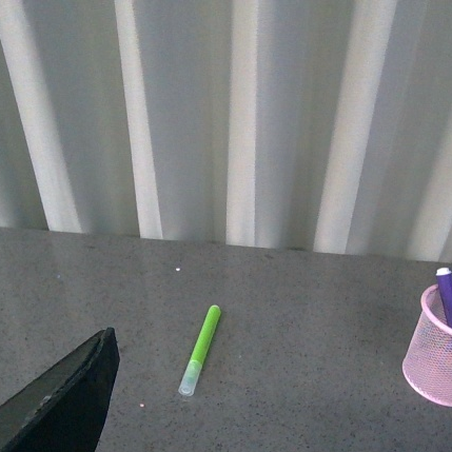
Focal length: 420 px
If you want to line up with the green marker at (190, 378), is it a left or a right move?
left
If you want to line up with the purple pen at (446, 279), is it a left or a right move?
right
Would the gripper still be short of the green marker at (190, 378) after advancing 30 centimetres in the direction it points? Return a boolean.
false
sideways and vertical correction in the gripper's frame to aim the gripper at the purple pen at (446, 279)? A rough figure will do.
20 centimetres to the right / 16 centimetres down
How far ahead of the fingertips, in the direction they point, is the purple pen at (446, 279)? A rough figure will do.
28 centimetres
